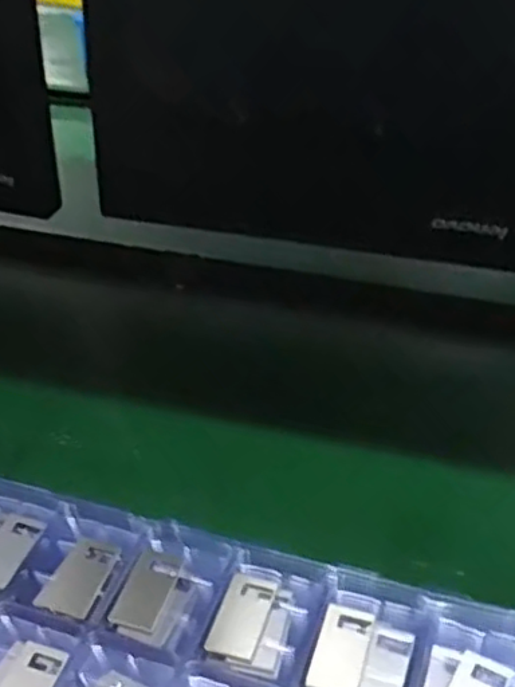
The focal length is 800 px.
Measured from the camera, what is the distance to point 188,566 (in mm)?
369

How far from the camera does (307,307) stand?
2.389 ft

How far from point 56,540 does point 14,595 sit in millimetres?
36

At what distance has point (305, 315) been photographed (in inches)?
28.74

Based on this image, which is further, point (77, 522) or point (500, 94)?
point (500, 94)

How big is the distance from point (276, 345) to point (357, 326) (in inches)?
2.85

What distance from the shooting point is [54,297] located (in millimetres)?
813

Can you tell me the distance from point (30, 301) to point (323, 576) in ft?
1.829

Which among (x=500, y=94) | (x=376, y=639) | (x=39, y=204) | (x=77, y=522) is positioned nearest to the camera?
(x=376, y=639)

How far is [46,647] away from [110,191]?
482mm

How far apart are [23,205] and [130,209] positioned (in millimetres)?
102

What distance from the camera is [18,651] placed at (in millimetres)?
331

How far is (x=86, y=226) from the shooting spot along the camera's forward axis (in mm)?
764

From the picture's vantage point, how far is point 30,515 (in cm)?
39.4

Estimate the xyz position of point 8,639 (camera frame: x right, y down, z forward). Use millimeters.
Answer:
(-112, 131, 336)

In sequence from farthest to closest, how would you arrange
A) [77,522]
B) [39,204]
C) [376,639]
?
[39,204]
[77,522]
[376,639]

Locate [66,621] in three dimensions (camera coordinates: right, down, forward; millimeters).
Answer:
(-86, 124, 341)

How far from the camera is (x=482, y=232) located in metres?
0.661

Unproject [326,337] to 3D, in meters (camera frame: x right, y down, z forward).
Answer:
(0.060, -0.002, 0.734)

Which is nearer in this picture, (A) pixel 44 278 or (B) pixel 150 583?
(B) pixel 150 583

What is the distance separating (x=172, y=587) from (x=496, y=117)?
42.7cm

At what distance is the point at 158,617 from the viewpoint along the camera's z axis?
0.347m
